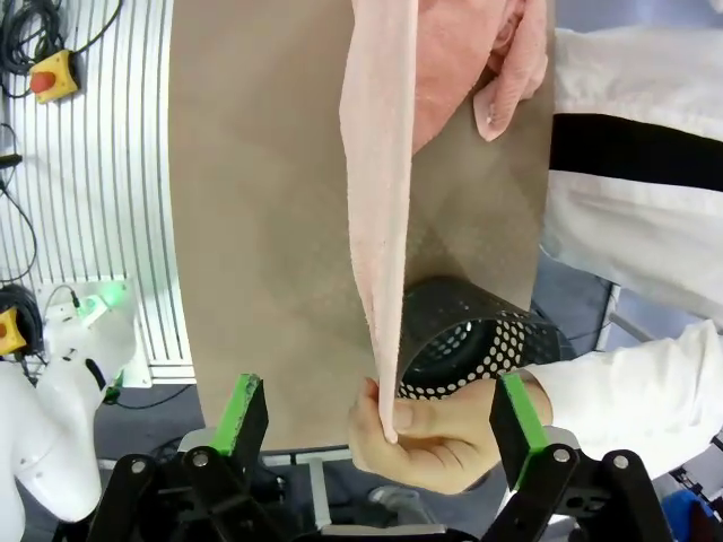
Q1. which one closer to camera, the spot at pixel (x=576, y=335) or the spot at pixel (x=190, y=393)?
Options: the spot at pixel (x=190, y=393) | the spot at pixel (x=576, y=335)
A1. the spot at pixel (x=190, y=393)

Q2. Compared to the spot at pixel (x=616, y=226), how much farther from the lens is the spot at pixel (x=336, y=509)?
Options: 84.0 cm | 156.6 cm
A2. 156.6 cm

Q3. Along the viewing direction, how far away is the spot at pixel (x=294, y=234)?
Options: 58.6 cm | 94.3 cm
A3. 58.6 cm

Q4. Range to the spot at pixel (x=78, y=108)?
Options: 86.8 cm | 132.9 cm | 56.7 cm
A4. 56.7 cm

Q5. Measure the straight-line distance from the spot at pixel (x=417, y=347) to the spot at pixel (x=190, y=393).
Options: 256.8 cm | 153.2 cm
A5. 153.2 cm

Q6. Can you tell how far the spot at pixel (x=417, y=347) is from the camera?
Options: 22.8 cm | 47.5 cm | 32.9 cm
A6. 47.5 cm

